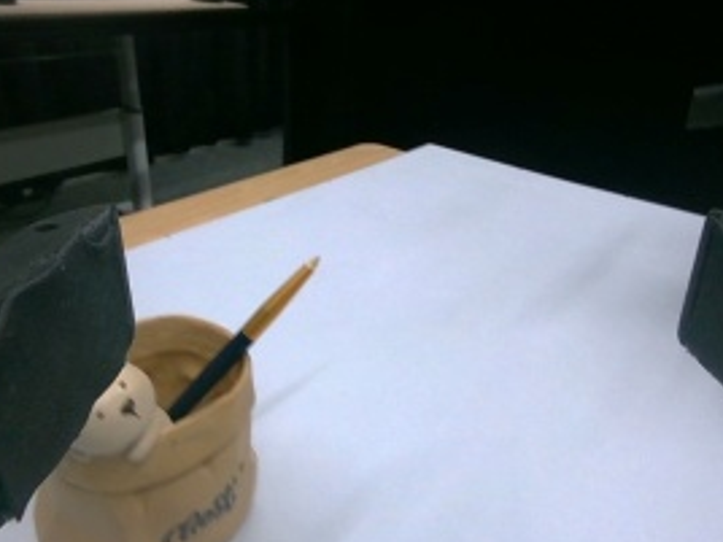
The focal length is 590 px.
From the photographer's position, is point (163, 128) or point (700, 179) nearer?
point (700, 179)

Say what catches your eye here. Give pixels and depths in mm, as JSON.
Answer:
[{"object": "pot", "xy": [157, 497], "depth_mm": 198}]

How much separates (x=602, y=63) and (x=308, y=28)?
0.78 meters

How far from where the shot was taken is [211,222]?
1.693 feet

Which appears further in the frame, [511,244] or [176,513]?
[511,244]

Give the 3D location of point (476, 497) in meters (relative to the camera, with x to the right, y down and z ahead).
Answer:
(0.053, 0.104, 0.272)

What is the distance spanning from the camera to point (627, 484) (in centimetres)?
28.4

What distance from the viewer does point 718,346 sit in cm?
8.2

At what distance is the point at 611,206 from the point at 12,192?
2160mm

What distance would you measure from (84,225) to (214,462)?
0.493ft

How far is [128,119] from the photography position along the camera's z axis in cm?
183.3

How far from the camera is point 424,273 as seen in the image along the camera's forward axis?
1.510ft

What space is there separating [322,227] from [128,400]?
35.9 centimetres

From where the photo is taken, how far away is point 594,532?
25.9 cm

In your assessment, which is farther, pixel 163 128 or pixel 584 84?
pixel 163 128

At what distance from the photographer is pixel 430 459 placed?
291mm

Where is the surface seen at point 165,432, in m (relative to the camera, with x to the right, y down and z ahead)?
(-0.063, 0.052, 0.191)

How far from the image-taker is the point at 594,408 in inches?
13.03
